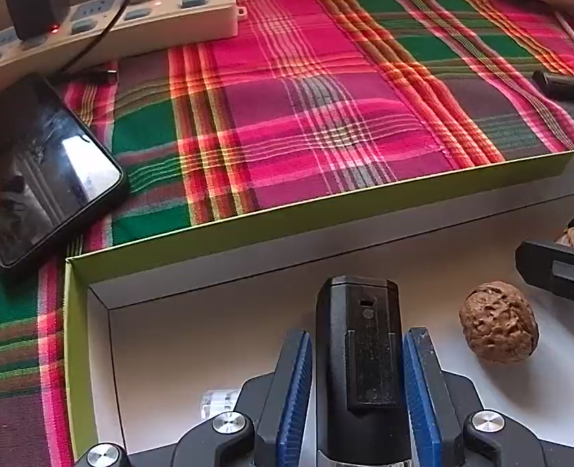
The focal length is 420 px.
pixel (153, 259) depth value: 0.137 m.
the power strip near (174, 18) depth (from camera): 0.253 m.
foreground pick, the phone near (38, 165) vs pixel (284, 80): The phone near (38, 165).
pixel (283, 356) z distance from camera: 0.109 m.
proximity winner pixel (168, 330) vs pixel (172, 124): Pixel (168, 330).
